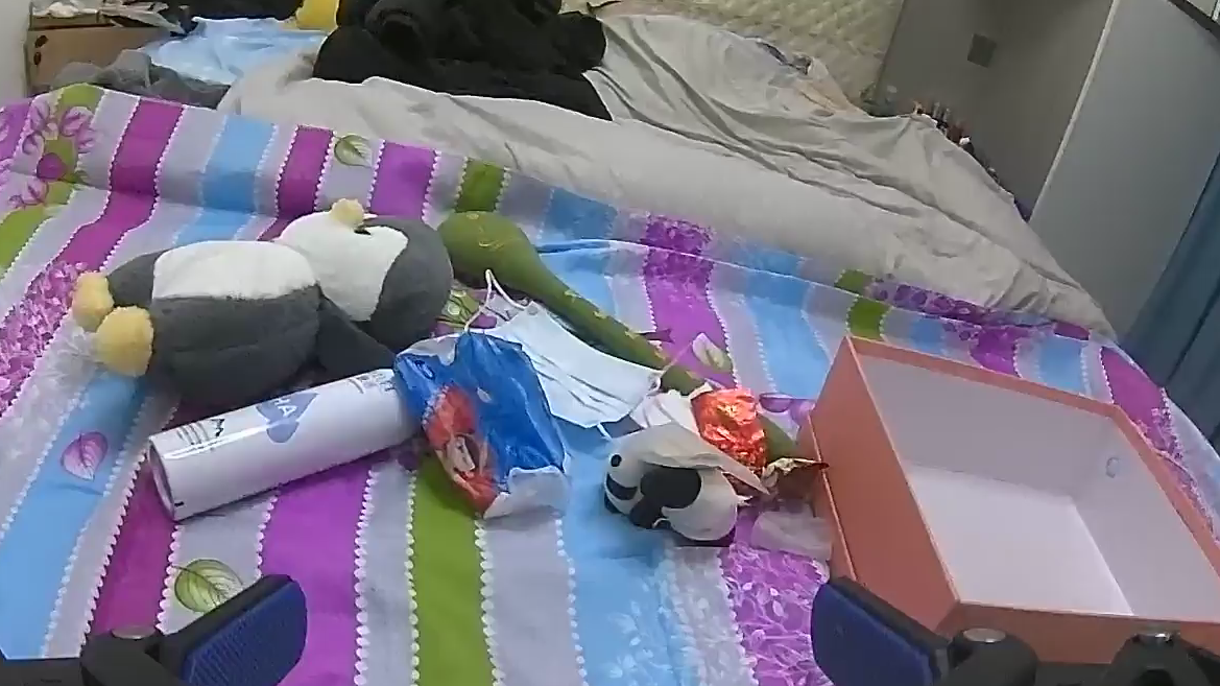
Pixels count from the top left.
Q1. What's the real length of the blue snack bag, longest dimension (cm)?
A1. 14.0

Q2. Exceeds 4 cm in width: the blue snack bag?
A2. yes

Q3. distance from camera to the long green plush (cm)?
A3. 80.8

